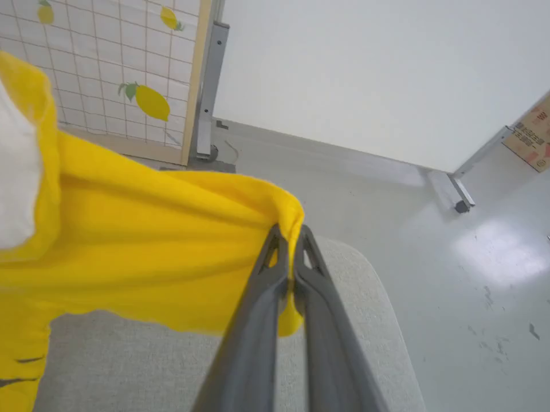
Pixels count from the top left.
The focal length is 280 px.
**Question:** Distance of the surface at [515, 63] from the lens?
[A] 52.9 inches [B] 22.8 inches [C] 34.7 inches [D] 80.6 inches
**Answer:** C

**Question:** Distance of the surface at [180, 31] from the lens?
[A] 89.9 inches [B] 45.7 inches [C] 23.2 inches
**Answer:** C

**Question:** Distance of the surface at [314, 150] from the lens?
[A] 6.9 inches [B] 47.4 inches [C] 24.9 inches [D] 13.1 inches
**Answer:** B

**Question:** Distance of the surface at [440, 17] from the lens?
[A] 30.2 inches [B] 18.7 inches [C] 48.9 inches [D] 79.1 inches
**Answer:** A

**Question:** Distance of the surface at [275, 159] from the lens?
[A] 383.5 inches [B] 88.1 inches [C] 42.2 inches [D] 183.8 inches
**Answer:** C

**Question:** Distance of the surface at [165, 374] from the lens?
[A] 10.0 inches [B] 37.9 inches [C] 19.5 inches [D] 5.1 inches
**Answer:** A

